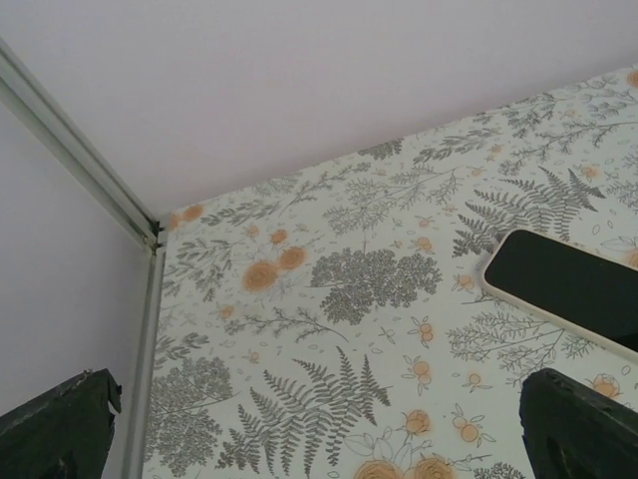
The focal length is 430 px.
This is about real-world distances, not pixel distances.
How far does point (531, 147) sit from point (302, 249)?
0.914ft

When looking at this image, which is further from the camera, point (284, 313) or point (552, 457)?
point (284, 313)

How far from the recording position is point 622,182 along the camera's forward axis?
1.394 feet

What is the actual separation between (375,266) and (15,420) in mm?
389

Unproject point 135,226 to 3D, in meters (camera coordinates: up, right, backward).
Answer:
(0.018, -0.249, -0.576)

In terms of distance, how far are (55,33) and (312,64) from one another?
25.7 cm

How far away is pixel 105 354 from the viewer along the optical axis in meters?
0.457

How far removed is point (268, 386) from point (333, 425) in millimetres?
71

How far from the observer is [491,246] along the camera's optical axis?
42.0cm

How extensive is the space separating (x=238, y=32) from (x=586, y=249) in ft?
1.285

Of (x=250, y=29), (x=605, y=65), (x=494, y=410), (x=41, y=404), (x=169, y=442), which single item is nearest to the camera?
(x=41, y=404)

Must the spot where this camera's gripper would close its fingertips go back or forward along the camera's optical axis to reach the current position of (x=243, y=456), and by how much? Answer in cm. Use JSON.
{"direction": "forward", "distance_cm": 26.4}

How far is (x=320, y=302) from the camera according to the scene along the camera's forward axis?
43.3 centimetres

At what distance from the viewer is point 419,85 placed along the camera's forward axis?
51.1cm

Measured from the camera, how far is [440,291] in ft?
1.331

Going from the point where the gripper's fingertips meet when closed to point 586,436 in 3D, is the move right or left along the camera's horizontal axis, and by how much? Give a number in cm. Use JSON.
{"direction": "right", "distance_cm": 4.5}

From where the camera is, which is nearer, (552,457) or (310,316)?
(552,457)

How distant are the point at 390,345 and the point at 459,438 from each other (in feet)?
0.300

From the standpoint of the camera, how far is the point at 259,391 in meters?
0.391

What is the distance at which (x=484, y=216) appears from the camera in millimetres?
443

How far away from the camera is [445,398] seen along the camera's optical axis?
34.6 cm

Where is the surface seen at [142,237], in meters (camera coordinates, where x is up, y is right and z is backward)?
(0.003, -0.244, -0.588)

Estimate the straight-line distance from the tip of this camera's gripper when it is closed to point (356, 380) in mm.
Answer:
294

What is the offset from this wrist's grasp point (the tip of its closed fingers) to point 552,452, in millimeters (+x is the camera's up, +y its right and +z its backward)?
(-7, 46, 12)

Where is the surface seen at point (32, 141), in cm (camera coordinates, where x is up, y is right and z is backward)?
(10.3, -30.0, -44.0)

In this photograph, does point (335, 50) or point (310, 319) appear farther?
point (335, 50)

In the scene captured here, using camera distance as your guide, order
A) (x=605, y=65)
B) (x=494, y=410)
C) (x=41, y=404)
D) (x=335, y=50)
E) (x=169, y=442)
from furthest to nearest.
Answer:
(x=605, y=65) > (x=335, y=50) > (x=169, y=442) > (x=494, y=410) > (x=41, y=404)
